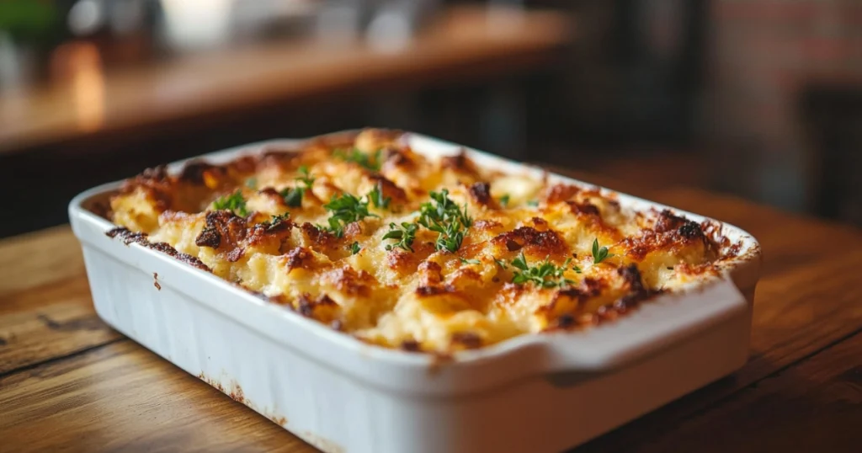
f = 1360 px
Of the point at 838,386 and the point at 22,286, the shallower in depth is the point at 838,386.
Of the dish handle and the point at 172,319, nearest the camera position is the dish handle.
Between the dish handle at 654,332 and the point at 172,319, the distance is 0.229 metres.
Measured from the camera, the point at 795,326 is 0.682 metres away.
The vector from the point at 838,386 to the point at 795,326 has a length of 0.071 metres.
